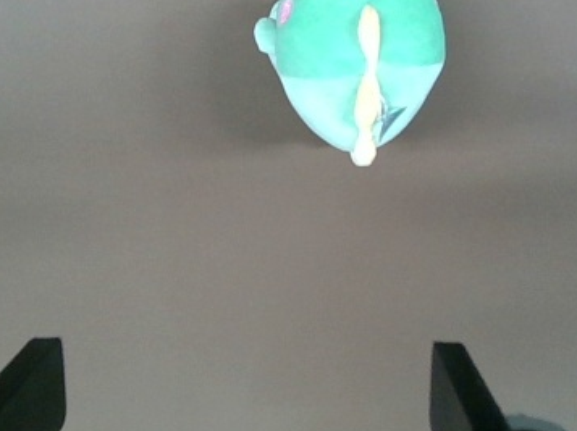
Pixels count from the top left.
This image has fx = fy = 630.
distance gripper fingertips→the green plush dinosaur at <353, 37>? The gap is 21.7 cm.
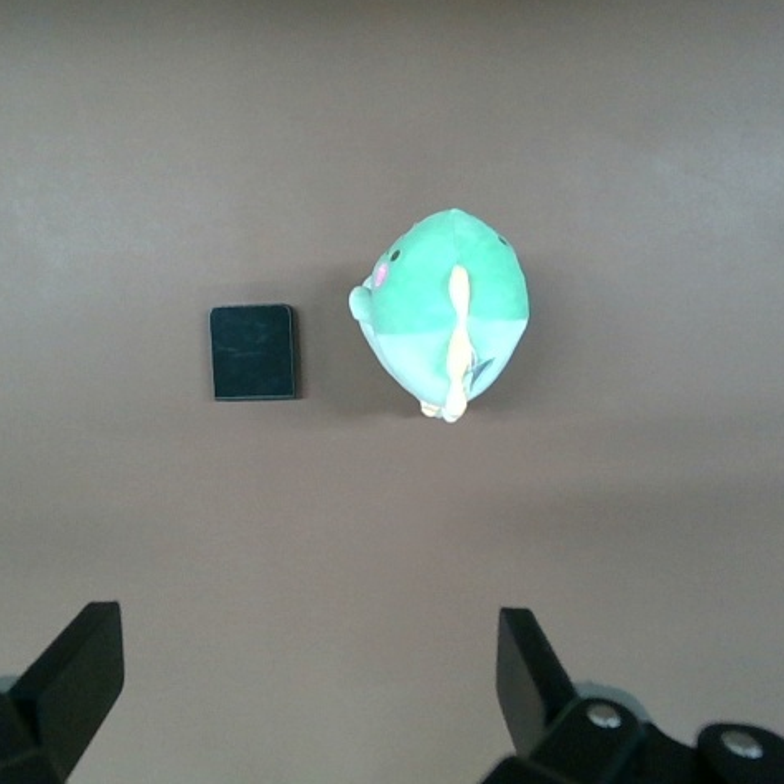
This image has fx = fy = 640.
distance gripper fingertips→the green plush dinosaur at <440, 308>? The gap is 25.6 cm.
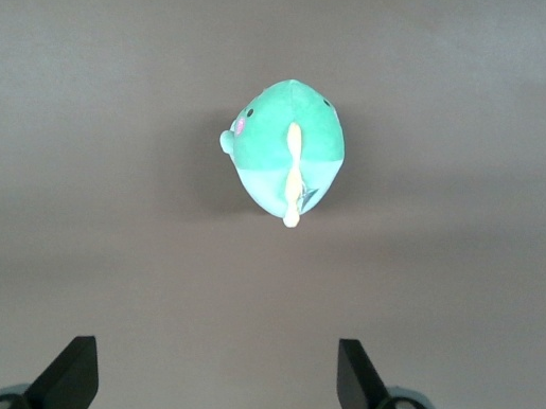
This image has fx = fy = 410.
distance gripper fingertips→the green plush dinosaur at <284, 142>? The gap is 21.6 cm.
